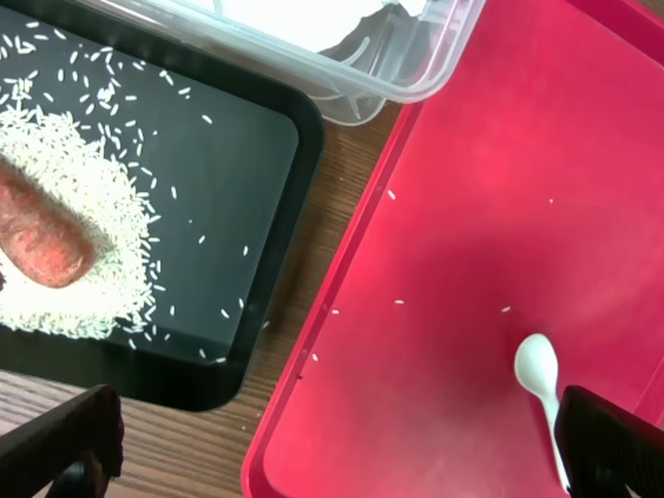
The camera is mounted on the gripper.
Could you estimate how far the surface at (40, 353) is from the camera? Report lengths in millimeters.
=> Somewhere near 260 mm.
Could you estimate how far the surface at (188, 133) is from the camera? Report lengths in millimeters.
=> Somewhere near 260 mm.
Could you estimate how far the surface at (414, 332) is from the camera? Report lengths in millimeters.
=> Somewhere near 310 mm.
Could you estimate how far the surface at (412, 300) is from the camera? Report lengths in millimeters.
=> Somewhere near 305 mm.
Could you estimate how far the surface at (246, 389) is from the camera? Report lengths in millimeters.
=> Somewhere near 301 mm.
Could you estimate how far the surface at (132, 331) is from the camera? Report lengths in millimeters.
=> Somewhere near 279 mm.
